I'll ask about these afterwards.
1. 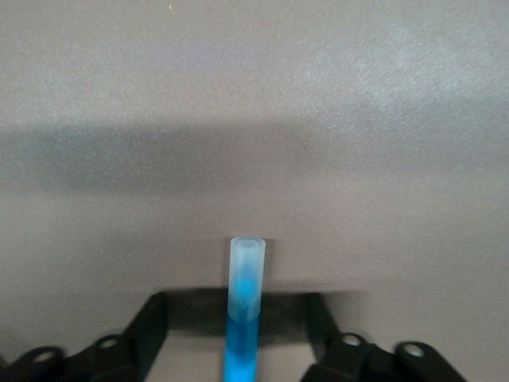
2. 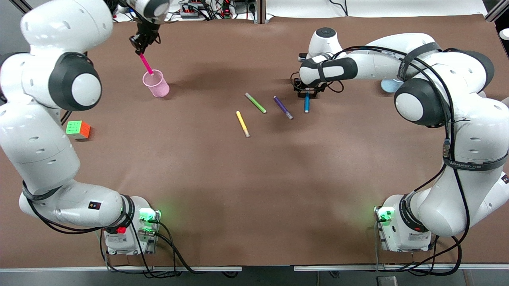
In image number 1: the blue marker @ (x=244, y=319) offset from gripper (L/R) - right 5 mm
